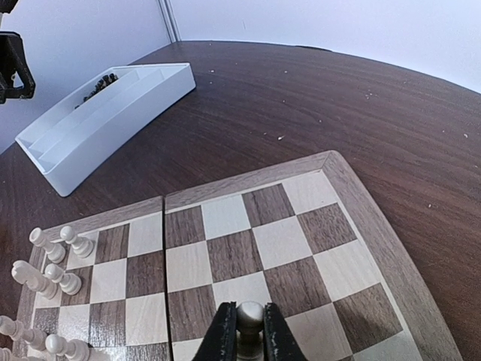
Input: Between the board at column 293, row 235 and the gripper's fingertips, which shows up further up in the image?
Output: The board at column 293, row 235
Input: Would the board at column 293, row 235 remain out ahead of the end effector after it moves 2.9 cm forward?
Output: Yes
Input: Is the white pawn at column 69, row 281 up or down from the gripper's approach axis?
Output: Down
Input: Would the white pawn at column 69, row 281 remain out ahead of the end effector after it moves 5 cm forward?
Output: No
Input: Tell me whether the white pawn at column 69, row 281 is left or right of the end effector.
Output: Left
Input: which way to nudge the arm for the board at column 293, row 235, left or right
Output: Right
